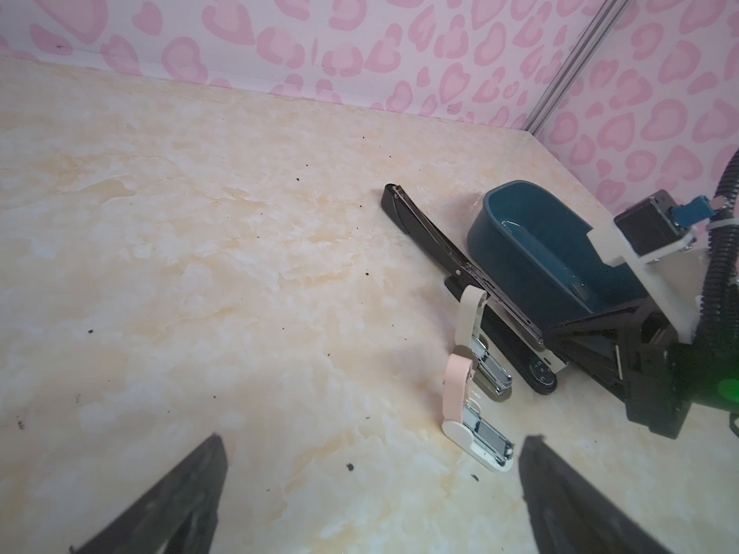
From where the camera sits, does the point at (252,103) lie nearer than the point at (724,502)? no
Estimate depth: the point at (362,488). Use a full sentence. The depth at the point at (362,488) is 22.0 cm.
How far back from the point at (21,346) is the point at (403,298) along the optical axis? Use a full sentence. Depth-wise, the point at (403,298) exceeds the point at (21,346) by 12.7 cm.
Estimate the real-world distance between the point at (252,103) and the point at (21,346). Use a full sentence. The distance of the point at (252,103) from the point at (21,346) is about 39.2 cm.
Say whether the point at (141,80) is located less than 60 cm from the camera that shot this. yes
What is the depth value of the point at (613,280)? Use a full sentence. The estimated depth of the point at (613,280) from the camera is 41.7 cm.
